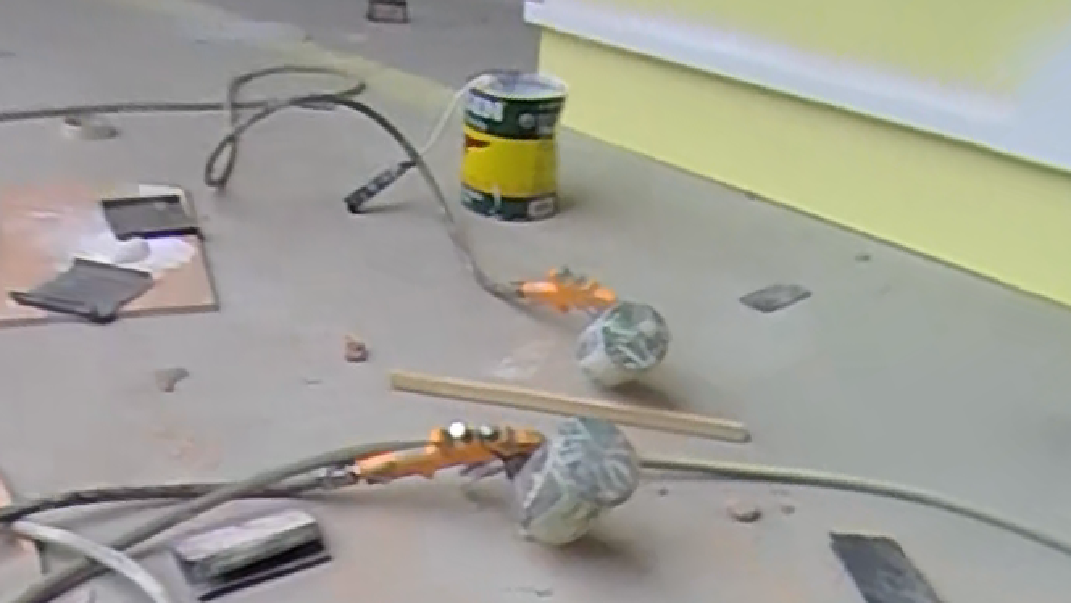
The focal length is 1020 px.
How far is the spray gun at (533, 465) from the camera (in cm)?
88.4
